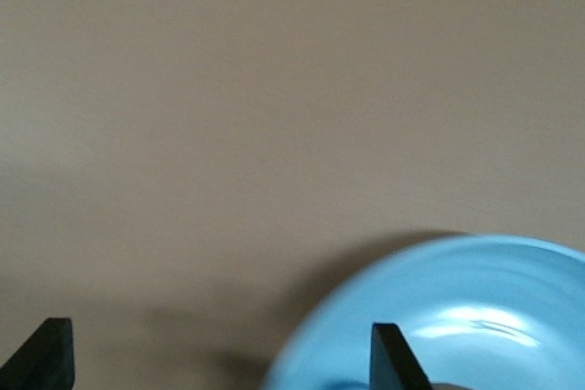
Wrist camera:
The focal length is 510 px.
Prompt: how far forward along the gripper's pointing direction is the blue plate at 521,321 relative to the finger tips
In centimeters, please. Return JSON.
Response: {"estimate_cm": 5.8}

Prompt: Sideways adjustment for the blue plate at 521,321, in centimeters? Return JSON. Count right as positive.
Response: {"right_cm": 12.9}

